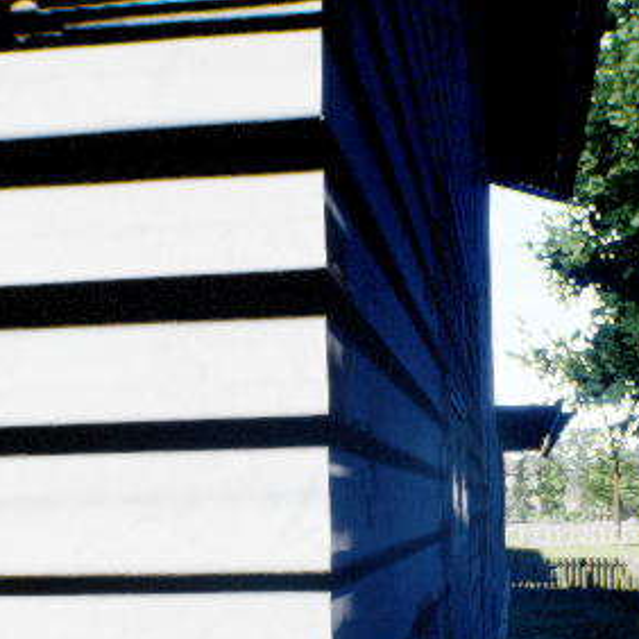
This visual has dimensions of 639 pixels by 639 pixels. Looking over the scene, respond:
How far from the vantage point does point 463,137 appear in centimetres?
520

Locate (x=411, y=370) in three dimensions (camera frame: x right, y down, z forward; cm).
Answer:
(27, 15, 207)

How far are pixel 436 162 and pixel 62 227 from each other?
2.08 metres

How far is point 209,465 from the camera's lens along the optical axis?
1167 millimetres

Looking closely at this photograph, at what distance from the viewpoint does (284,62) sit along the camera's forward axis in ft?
4.26

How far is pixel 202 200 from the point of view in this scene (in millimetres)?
1276

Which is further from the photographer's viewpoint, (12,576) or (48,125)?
(48,125)

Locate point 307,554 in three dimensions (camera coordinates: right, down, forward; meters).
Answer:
(-0.02, 0.36, 1.09)

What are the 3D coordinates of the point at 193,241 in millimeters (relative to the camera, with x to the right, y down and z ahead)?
(-186, -108, 1263)

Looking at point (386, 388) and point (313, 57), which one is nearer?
point (313, 57)

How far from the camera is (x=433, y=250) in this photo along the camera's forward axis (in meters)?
2.88

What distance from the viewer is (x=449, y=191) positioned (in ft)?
12.5

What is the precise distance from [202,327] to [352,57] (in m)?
0.64

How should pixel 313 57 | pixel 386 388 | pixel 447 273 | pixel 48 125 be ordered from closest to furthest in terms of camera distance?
pixel 313 57, pixel 48 125, pixel 386 388, pixel 447 273

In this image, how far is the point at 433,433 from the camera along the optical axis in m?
2.56

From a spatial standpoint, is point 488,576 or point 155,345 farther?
point 488,576

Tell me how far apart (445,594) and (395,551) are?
1.20 meters

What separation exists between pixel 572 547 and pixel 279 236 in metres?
48.7

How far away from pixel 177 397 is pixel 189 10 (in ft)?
2.05

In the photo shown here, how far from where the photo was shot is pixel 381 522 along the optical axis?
1.50 m

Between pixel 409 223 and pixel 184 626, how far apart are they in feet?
4.61

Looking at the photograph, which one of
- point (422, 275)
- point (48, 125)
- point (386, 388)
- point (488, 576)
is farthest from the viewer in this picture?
point (488, 576)

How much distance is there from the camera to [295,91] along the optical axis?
1281mm
